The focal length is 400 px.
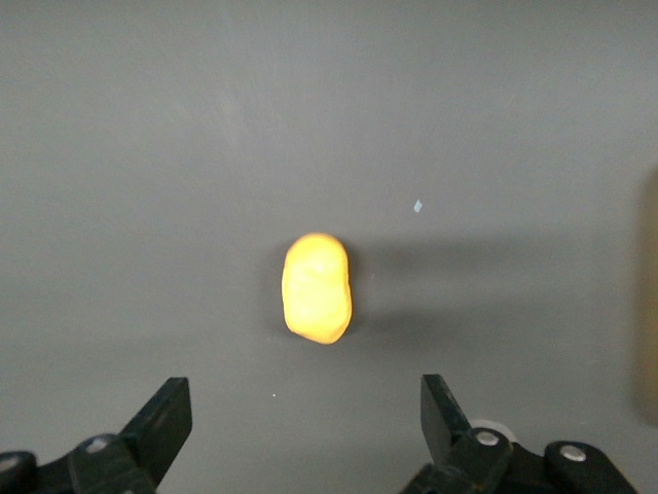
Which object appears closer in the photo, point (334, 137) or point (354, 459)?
point (334, 137)

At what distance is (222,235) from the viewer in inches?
13.97

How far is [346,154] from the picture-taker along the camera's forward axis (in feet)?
1.12

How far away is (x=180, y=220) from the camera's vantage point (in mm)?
352

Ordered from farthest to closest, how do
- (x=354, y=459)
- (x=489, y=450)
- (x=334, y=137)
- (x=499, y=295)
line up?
(x=354, y=459) → (x=499, y=295) → (x=334, y=137) → (x=489, y=450)

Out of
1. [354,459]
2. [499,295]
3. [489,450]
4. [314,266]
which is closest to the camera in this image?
[489,450]

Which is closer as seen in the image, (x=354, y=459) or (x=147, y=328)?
(x=147, y=328)

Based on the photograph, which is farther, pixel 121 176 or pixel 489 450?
pixel 121 176

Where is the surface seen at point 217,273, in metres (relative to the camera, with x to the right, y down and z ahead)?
(-0.104, 0.020, 0.361)

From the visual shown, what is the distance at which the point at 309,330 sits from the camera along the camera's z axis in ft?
1.06

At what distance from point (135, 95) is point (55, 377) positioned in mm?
276

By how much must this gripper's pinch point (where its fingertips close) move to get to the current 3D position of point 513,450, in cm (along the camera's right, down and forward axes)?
(5.9, -0.8, -5.7)

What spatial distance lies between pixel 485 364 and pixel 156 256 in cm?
32.2

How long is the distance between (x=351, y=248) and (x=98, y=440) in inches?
10.61

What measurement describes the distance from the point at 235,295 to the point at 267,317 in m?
0.04

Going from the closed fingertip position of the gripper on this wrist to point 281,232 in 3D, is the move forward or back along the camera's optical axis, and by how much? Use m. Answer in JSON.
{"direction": "forward", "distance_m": 0.190}

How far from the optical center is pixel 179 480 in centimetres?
40.0

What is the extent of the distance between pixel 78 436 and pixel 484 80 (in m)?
0.50

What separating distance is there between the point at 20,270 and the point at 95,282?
0.07 meters

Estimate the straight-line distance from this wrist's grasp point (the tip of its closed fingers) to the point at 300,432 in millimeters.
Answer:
255

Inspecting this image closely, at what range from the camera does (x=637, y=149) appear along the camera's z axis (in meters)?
0.34

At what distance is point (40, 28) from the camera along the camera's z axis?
324 mm

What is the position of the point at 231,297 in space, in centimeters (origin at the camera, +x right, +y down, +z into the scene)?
(-9.2, 4.3, 36.6)

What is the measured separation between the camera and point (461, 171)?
344 mm

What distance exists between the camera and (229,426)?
1.278ft

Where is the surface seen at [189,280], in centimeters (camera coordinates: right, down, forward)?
(-13.0, 2.6, 36.2)

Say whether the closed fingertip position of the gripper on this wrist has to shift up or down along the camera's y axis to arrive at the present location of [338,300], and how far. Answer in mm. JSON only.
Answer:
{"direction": "up", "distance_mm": 24}
